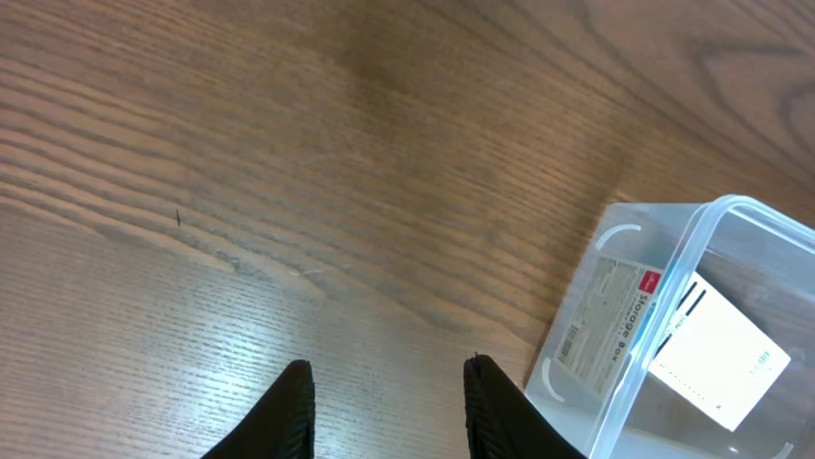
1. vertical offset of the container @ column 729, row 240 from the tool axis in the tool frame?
Down: 81 millimetres
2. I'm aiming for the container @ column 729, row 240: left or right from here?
Right
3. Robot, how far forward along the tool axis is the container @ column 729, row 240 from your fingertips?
225 millimetres
